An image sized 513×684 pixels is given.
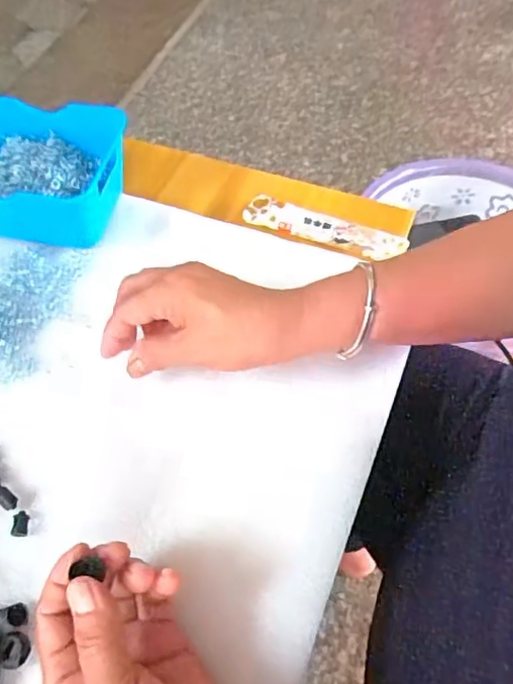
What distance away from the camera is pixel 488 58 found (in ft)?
4.584

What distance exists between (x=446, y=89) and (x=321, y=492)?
1.239 meters

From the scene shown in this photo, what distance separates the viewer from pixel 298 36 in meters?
1.347

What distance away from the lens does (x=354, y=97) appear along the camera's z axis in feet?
4.244

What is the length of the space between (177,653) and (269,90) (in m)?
1.220

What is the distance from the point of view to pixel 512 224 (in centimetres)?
35.5

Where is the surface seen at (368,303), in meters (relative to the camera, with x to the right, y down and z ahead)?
(0.066, -0.023, 0.344)

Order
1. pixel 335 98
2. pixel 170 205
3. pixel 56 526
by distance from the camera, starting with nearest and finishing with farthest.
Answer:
pixel 56 526
pixel 170 205
pixel 335 98

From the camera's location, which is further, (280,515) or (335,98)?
(335,98)

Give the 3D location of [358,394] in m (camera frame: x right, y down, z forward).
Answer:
(0.069, 0.036, 0.387)

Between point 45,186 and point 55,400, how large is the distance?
0.570 feet

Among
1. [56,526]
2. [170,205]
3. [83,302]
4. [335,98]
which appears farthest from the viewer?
[335,98]

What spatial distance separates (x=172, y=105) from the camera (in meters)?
1.203

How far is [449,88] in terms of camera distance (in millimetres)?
1331

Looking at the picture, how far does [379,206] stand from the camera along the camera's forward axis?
500 mm

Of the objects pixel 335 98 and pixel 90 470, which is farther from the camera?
pixel 335 98

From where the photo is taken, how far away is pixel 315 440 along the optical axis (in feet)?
1.240

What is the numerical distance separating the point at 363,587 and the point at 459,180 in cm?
57.9

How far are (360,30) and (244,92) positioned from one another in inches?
14.33

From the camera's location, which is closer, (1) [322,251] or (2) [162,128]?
(1) [322,251]

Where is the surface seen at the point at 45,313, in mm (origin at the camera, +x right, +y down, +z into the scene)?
(-159, -22, 418)

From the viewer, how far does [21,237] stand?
0.459 m

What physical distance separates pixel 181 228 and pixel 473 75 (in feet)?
3.839
